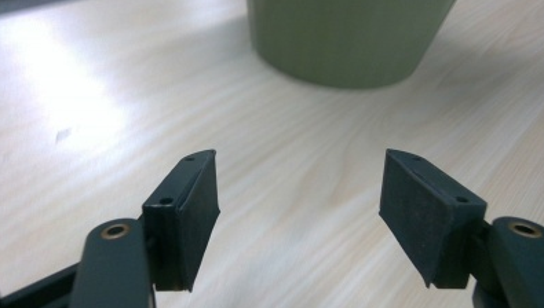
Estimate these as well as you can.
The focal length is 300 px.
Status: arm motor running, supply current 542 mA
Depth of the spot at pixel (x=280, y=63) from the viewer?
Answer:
Close to 9.7 in.
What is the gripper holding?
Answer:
Nothing
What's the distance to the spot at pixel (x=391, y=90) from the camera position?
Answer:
The camera is 9.9 in from the spot at pixel (x=391, y=90).
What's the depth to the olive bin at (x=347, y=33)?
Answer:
I'd say 8.1 in.
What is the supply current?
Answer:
The supply current is 542 mA.
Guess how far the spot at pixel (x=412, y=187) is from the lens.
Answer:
3.2 in or so.
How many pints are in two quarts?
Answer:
There are four pints in two quarts.
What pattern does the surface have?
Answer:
Light wood grain
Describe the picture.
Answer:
Two dark gripper fingers are open above a pale wooden surface, with the lower part of an olive-green container behind them.
